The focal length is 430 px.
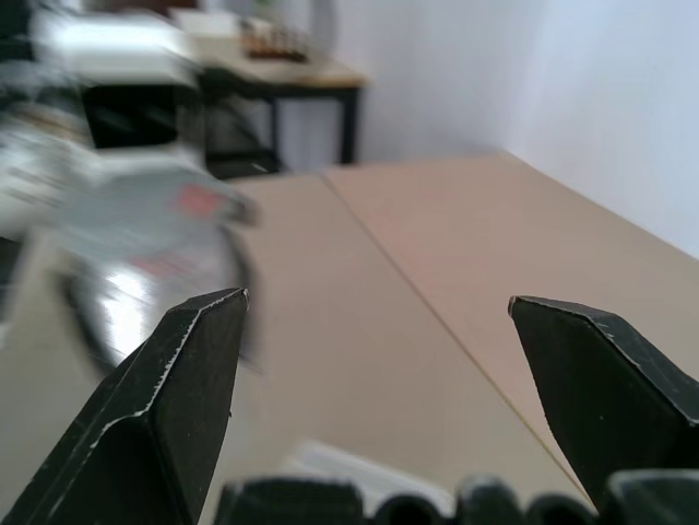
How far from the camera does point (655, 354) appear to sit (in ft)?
0.219

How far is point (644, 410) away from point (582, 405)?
14 millimetres

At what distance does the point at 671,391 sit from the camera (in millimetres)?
60

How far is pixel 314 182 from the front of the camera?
0.674 metres

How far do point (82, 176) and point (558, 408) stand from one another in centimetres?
17.7

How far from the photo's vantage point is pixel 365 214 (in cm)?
58.9

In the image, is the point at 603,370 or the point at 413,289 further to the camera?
the point at 413,289

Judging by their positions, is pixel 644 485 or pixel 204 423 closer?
pixel 644 485

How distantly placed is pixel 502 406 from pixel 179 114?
1.015ft

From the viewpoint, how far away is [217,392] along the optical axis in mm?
81

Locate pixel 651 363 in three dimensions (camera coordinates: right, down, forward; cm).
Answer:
(4.6, 1.5, 6.5)

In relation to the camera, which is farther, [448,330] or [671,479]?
[448,330]

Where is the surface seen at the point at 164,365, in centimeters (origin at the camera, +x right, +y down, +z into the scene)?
(-2.7, 1.5, 6.4)

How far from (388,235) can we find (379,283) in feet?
0.331

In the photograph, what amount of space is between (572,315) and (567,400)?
16 millimetres

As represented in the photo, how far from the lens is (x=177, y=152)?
0.177 meters

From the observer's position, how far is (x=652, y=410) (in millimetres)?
61

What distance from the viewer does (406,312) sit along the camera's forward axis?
43.0cm

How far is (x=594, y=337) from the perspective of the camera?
0.073m

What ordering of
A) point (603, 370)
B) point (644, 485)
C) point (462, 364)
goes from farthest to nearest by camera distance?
point (462, 364) → point (603, 370) → point (644, 485)

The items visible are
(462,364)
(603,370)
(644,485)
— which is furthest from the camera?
(462,364)

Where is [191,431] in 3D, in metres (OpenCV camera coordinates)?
(-0.025, 0.027, 0.068)

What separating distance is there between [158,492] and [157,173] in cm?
13.9
